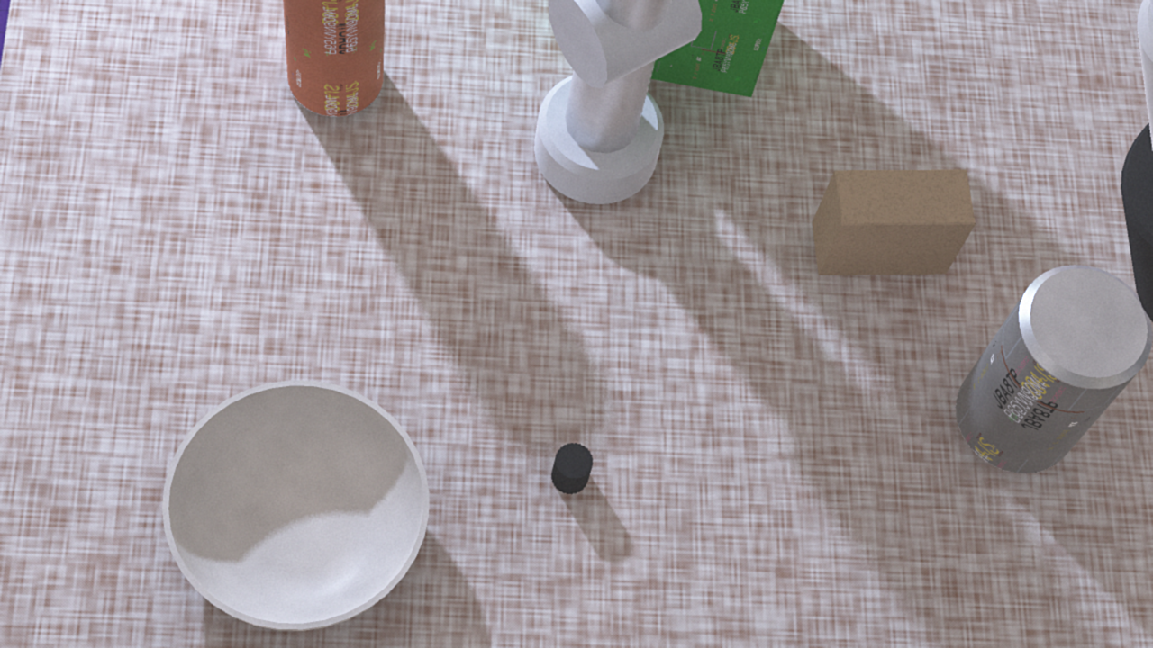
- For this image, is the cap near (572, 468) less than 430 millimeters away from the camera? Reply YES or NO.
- NO.
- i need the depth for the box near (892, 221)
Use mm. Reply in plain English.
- About 1051 millimeters.
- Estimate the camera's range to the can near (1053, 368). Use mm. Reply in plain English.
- I'd estimate 957 millimeters.
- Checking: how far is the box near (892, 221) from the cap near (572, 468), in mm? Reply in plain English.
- I'd say 213 millimeters.
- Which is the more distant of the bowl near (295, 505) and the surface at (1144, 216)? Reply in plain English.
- The bowl near (295, 505) is more distant.
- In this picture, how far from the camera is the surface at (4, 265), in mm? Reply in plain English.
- Maybe 1057 millimeters.
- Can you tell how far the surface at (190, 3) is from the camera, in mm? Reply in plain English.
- 1136 millimeters from the camera.
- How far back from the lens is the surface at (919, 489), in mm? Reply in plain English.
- Its depth is about 1054 millimeters.
